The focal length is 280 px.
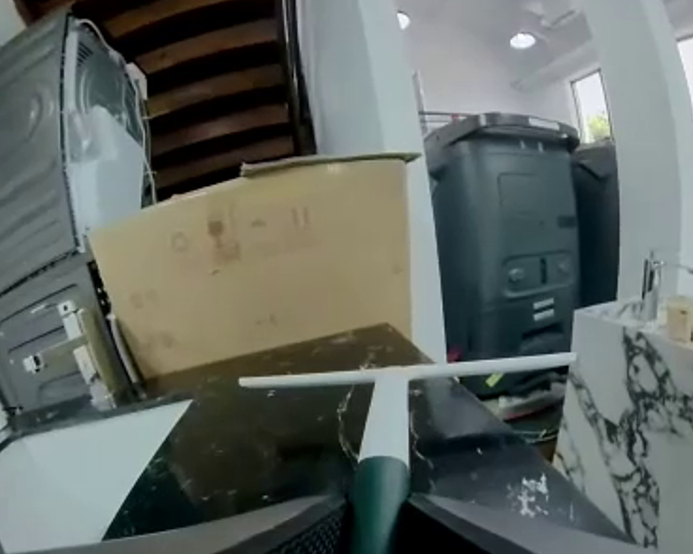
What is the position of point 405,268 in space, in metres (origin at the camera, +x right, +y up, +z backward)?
(0.097, 0.016, -0.472)

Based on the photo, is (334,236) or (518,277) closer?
(334,236)

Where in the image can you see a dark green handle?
[364,521]

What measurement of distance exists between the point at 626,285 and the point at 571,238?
0.905ft

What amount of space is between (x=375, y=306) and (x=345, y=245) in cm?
11.1

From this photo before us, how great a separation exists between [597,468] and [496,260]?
0.631 meters

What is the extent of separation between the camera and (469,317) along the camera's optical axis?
87.3cm

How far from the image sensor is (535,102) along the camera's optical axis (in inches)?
130.32

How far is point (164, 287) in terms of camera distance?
1.392 ft

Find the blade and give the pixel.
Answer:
(407, 372)

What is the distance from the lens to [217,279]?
1.402ft

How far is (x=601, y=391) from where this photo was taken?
41.0cm

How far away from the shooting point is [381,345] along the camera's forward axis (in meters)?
0.395

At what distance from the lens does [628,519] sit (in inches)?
10.42

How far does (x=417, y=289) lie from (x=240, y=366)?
1.402ft

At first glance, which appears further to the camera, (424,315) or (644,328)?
(424,315)

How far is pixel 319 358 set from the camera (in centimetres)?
38.6

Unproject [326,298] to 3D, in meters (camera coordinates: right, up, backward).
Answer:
(-0.032, -0.033, -0.454)
